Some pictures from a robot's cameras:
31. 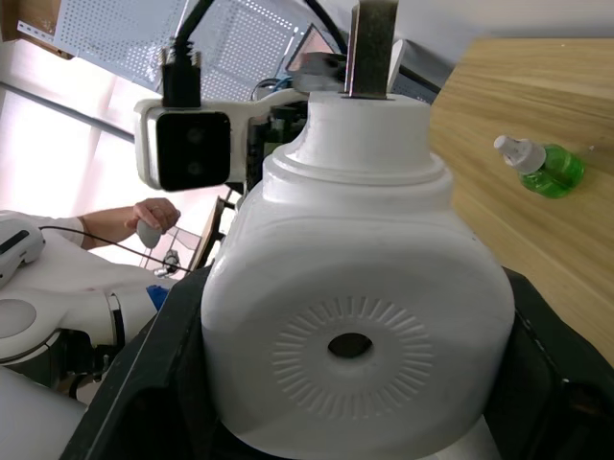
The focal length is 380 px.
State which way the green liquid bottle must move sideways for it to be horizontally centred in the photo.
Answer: left
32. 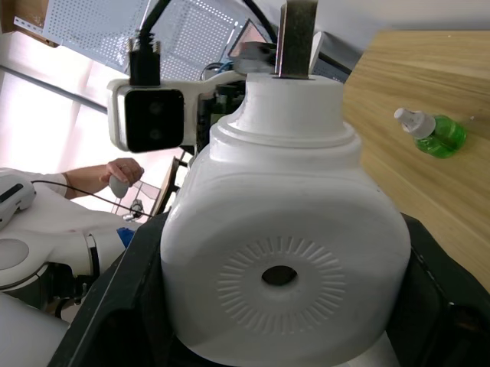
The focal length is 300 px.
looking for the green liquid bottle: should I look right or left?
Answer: right
